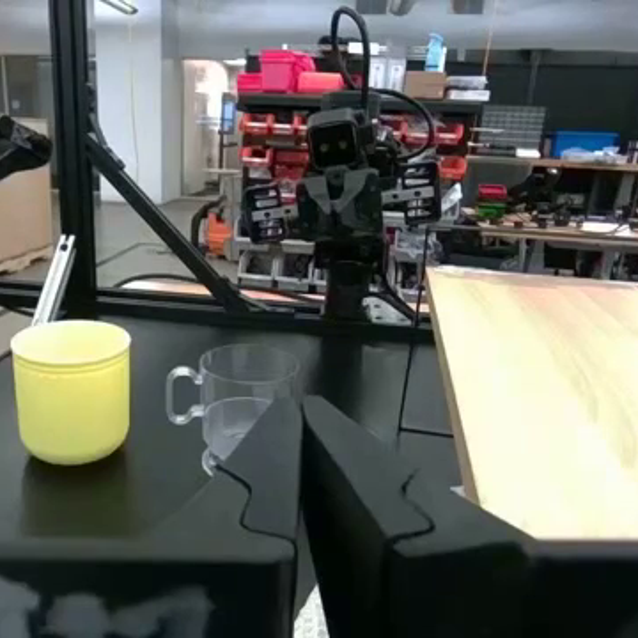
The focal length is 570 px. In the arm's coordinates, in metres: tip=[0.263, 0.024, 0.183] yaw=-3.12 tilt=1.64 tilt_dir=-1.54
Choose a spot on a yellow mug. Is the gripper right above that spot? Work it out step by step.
Yellow mug: at (57, 440)
Spot straight below the gripper: (281, 632)
Error right in the image ≈ -0.141 m
Error up in the image ≈ 0.273 m
Image right, in the arm's axes = (cos(yaw), sin(yaw)) = (cos(-3.12), sin(-3.12)) = (-1.000, -0.022)
Image up, in the arm's axes = (-sin(yaw), cos(yaw)) = (0.022, -1.000)
Move = error right · image right + error up · image up = -0.141 · (-1.000, -0.022) + 0.273 · (0.022, -1.000) = (0.147, -0.270) m
New position = tip + move = (0.263, 0.024) + (0.147, -0.270) = (0.410, -0.246) m
Distance to move = √(0.147² + (-0.270)²) = 0.307 m
Lined up (within 0.02 m)? 0.307 ≥ 0.02, so no
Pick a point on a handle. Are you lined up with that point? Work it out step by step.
Handle: at (179, 419)
Spot straight below the gripper: (281, 632)
Error right in the image ≈ -0.055 m
Error up in the image ≈ 0.300 m
Image right, in the arm's axes = (cos(yaw), sin(yaw)) = (cos(-3.12), sin(-3.12)) = (-1.000, -0.022)
Image up, in the arm's axes = (-sin(yaw), cos(yaw)) = (0.022, -1.000)
Move = error right · image right + error up · image up = -0.055 · (-1.000, -0.022) + 0.300 · (0.022, -1.000) = (0.062, -0.299) m
New position = tip + move = (0.263, 0.024) + (0.062, -0.299) = (0.325, -0.275) m
Distance to move = √(0.062² + (-0.299)²) = 0.305 m
Lined up (within 0.02 m)? 0.305 ≥ 0.02, so no
